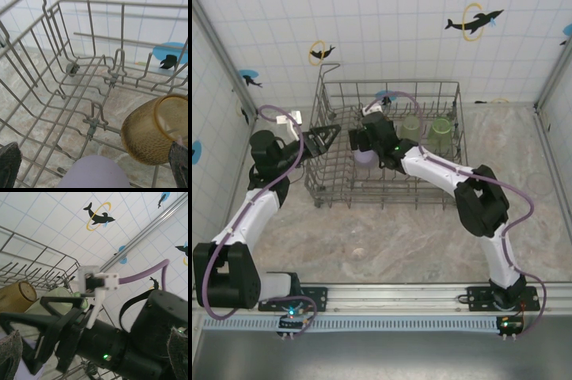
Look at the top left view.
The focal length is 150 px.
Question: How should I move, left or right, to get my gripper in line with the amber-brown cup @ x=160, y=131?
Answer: Right, that's it.

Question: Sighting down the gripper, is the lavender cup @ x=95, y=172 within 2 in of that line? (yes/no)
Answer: no

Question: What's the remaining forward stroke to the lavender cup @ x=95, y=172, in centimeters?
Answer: The lavender cup @ x=95, y=172 is 3.8 cm ahead.

